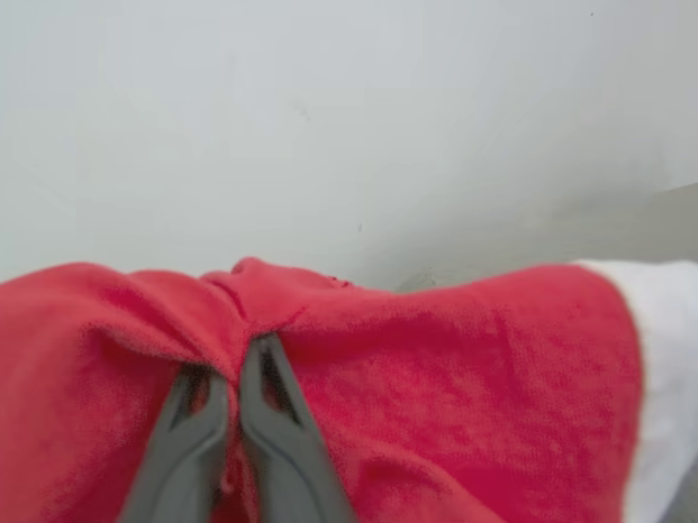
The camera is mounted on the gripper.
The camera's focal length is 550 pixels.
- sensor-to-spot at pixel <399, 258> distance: 904 mm.
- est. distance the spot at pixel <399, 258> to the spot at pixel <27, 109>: 591 mm.
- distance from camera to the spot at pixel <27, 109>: 461 mm.
